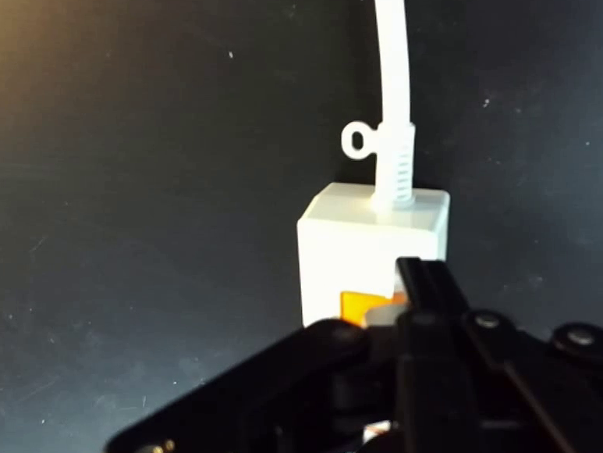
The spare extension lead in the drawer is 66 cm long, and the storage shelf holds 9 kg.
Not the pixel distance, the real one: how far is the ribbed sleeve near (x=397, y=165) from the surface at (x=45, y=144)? 17.6 centimetres
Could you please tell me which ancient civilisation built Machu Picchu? The Inca
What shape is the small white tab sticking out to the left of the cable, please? It is a small rounded loop with a hole in the middle.
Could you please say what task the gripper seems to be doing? Handling a white corded device
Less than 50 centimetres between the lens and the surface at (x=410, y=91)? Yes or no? Yes
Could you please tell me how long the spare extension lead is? The spare extension lead is 66 cm long.
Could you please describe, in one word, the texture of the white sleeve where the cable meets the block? Ribbed
